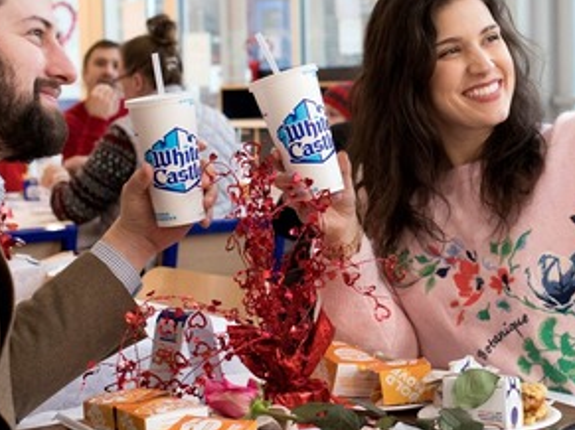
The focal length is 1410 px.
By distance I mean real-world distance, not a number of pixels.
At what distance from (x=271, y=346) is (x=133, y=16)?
790cm

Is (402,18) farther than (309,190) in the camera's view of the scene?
Yes

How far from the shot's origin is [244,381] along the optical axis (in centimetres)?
205

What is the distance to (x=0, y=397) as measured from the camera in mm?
1477

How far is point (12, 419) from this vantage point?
1504 millimetres

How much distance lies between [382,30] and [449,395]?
80cm

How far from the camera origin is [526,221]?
2144mm

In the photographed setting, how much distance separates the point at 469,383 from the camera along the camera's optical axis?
169 cm

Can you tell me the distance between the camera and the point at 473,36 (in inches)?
88.7

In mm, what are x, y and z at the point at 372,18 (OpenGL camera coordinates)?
(141, 327, -2336)

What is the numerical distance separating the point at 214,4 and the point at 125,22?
94cm

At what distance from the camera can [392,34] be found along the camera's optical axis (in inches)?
90.8

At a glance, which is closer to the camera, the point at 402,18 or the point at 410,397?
the point at 410,397

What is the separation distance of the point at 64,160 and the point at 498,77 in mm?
3862

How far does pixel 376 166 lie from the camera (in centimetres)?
232

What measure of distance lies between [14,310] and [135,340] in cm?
28

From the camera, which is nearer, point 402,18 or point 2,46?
point 2,46

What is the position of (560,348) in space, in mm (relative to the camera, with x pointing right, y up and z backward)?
(407, -201, -2083)

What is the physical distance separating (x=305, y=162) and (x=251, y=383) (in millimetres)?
372

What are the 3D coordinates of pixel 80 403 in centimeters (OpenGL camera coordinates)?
(-29, -27, -206)

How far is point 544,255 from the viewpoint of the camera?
212 centimetres
